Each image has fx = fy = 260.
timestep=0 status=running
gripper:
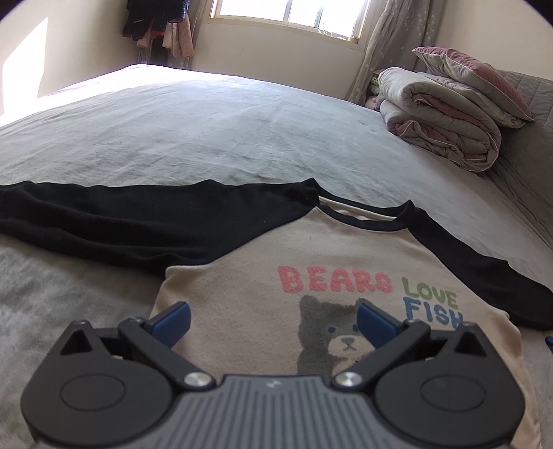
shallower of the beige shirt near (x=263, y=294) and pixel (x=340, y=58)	The beige shirt near (x=263, y=294)
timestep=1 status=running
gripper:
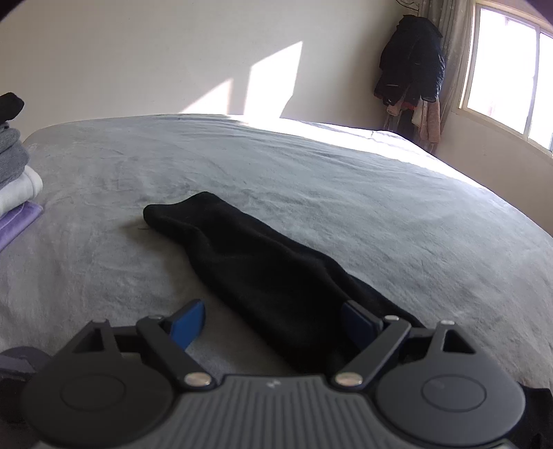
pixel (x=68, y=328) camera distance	120 millimetres
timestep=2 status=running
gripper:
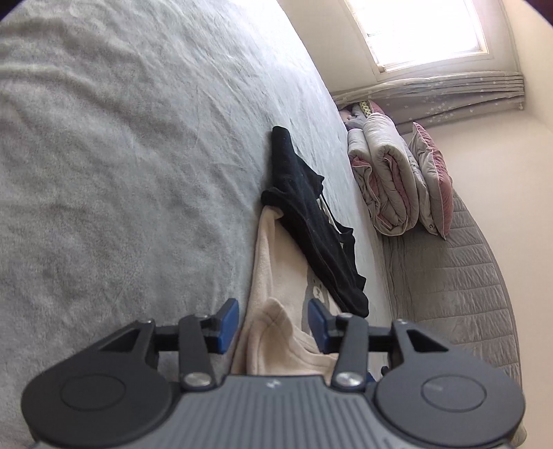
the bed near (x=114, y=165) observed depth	114 millimetres
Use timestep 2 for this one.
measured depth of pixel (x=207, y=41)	228 millimetres
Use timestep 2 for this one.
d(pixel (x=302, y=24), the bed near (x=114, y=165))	2511 millimetres
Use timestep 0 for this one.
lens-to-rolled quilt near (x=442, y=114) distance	722 millimetres
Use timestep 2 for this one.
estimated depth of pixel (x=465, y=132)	1836 millimetres
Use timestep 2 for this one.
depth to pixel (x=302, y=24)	1686 millimetres
